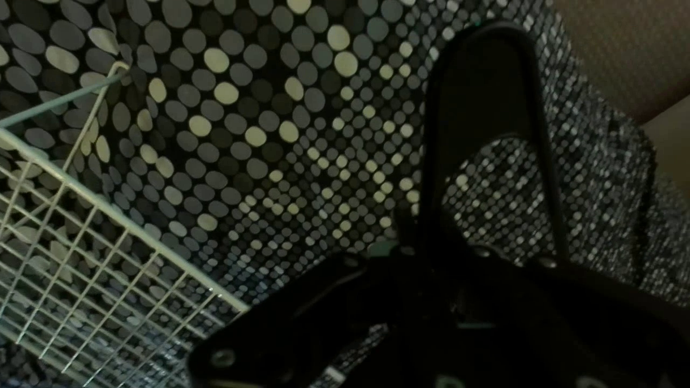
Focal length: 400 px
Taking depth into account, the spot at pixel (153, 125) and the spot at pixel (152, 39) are nine centimetres apart.
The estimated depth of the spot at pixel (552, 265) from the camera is twelve centimetres.
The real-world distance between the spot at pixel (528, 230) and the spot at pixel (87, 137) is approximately fifty-two centimetres.
